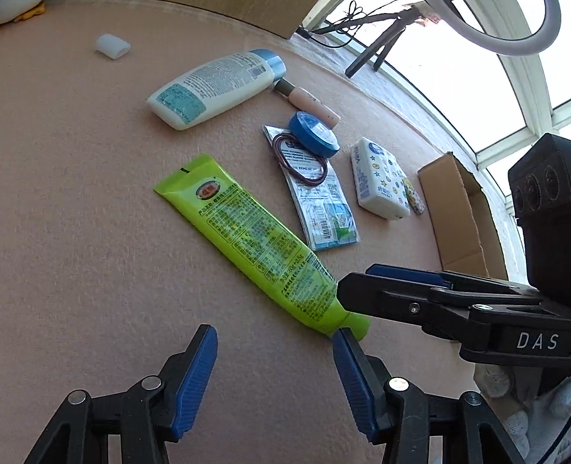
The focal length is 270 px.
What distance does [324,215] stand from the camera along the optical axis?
200 mm

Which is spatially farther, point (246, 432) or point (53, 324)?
point (246, 432)

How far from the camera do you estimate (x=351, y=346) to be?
99 millimetres

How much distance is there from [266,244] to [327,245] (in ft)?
0.181

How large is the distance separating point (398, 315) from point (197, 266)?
0.105 metres

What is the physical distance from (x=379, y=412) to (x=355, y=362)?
26mm

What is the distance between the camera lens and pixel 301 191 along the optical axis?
19.5cm

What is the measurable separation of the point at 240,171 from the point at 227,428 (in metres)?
0.161

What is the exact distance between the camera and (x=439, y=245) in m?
0.317

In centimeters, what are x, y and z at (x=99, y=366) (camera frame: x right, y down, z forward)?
(-8.8, 6.1, 9.1)

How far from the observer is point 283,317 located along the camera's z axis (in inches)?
6.17

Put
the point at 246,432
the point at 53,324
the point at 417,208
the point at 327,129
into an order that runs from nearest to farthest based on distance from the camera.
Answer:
the point at 53,324, the point at 246,432, the point at 327,129, the point at 417,208

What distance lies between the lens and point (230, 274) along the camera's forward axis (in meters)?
0.149

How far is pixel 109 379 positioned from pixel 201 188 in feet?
0.384

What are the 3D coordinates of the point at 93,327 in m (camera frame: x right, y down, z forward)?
(-0.091, 0.043, 0.097)

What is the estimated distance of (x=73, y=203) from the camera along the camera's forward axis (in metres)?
0.111

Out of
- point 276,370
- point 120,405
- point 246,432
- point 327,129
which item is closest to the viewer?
point 120,405

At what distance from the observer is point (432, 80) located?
587mm

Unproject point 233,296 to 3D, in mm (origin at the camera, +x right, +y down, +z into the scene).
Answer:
(-29, 36, 145)

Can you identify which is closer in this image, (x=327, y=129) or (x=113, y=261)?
(x=113, y=261)

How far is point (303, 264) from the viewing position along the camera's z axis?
16.0 centimetres

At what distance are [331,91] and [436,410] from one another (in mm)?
353

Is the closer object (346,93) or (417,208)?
(417,208)
